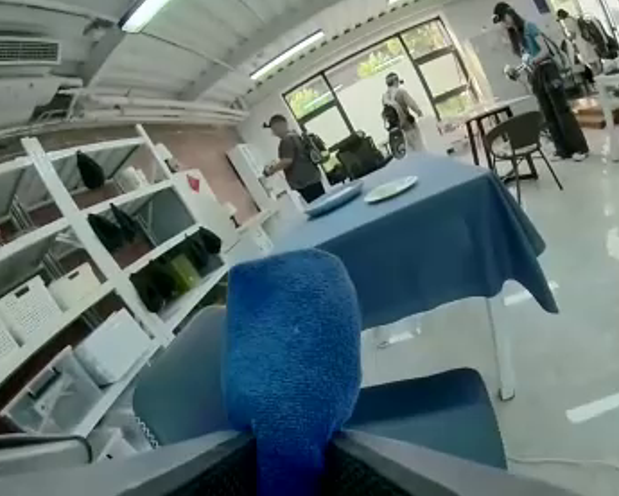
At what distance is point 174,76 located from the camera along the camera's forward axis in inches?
125.01

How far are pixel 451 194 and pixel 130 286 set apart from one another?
1.628 meters

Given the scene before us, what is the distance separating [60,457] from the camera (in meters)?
0.113

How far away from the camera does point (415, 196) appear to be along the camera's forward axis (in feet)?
1.956

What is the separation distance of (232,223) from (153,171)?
98.8 cm

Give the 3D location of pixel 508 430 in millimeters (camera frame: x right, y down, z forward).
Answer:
(679, 568, 662)

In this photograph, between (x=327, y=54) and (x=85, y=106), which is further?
(x=327, y=54)

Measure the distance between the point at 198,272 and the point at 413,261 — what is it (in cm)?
187.6

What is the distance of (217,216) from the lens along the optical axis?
8.665ft

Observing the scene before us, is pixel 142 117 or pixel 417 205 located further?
pixel 142 117

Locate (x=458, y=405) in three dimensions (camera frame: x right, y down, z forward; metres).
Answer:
(0.317, 0.313, 0.466)

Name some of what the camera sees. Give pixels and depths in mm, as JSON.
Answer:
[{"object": "blue cloth", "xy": [291, 358], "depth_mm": 96}]

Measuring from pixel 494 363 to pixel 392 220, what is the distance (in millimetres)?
848

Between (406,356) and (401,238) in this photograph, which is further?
(406,356)

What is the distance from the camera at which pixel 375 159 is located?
4155 mm

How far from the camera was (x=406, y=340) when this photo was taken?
131.9 centimetres

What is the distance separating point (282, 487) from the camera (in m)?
0.077

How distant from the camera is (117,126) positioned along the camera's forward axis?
2587 mm
